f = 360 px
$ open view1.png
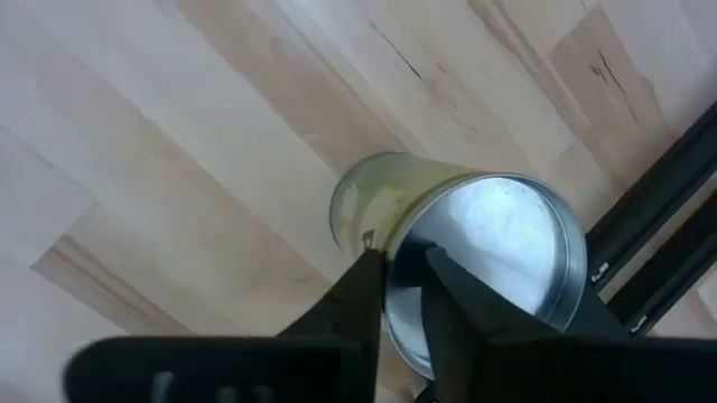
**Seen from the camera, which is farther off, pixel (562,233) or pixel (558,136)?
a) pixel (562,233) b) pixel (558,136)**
b

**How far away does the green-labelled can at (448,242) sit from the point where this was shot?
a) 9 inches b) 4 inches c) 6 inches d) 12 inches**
b

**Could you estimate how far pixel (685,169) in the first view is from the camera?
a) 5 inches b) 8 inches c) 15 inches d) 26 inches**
b

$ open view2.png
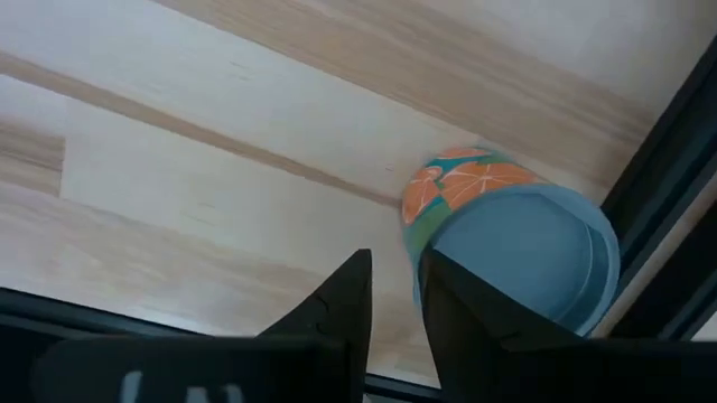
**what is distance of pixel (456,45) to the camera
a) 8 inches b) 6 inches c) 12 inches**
b

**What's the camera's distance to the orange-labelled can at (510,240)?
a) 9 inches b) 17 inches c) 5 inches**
c

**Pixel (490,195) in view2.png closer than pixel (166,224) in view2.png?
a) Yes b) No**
a

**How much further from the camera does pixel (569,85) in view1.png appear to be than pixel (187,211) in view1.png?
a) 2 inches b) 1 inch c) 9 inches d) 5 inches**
b

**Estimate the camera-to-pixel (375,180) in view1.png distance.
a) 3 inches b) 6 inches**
b

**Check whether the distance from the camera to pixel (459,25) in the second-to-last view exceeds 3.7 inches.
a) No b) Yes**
b

